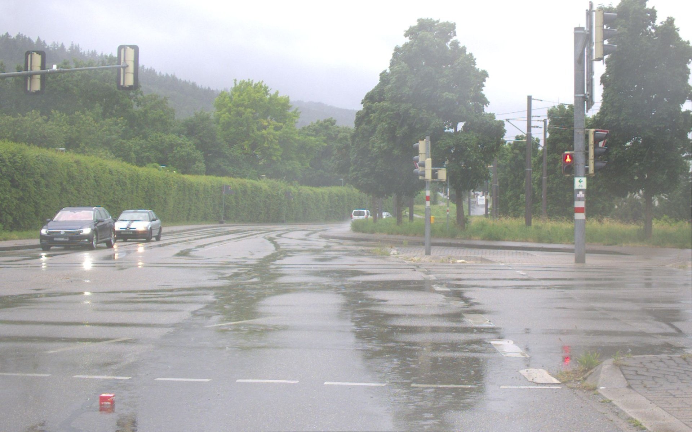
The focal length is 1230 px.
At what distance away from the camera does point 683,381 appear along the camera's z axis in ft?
32.8

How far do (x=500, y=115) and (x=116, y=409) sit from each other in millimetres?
45451

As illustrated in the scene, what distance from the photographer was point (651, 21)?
44350 millimetres

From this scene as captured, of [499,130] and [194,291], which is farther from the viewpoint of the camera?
[499,130]

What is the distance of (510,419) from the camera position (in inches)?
339

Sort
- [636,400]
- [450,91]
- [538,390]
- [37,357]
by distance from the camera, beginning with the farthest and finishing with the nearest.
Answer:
[450,91] → [37,357] → [538,390] → [636,400]

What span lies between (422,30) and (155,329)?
4201cm

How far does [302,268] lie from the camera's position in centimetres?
2769

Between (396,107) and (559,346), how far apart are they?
40310 mm

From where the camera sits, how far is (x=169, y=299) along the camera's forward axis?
1884cm

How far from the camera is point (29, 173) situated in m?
53.5

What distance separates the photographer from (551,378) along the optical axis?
10.6 metres

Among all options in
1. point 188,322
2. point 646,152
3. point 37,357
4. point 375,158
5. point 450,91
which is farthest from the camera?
point 375,158

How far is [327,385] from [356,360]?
1578 mm

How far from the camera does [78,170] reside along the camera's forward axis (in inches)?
2384

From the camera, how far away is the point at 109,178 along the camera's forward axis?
224 ft

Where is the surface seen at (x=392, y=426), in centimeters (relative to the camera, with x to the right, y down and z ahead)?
(33, 143, 827)

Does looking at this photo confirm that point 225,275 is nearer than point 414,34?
Yes

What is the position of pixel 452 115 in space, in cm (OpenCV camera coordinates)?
(479, -419, 5407)

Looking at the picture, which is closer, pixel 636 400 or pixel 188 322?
pixel 636 400

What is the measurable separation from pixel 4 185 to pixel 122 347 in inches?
1602

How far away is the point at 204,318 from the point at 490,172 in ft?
126

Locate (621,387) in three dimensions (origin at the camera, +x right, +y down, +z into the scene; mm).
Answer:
(2194, 1380, 9763)
